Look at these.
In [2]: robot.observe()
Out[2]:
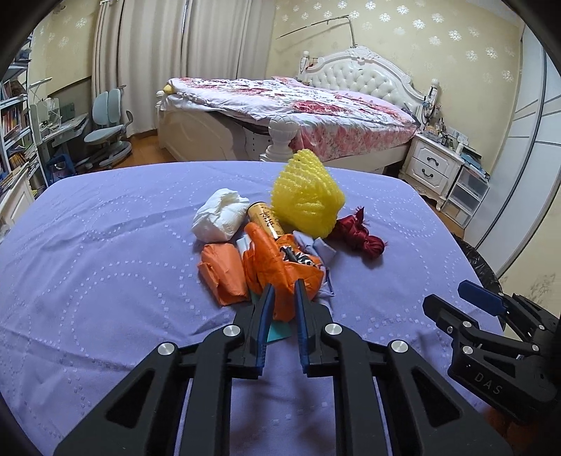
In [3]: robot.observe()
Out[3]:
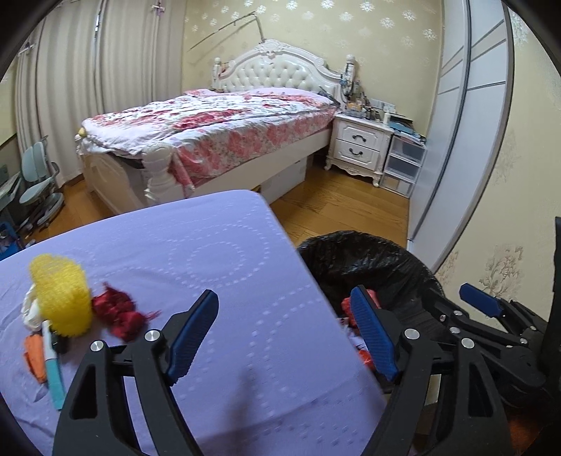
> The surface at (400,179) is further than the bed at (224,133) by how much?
926 millimetres.
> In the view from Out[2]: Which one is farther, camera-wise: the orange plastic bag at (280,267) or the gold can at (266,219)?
The gold can.
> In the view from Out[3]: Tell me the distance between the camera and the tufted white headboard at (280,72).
1896 millimetres.
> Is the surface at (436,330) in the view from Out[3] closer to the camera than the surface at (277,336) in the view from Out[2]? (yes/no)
No.
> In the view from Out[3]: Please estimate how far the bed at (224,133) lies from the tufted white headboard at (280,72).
1835 millimetres.
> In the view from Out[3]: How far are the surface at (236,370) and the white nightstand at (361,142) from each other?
1908 millimetres.
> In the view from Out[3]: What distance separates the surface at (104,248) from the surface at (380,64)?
2433 millimetres.
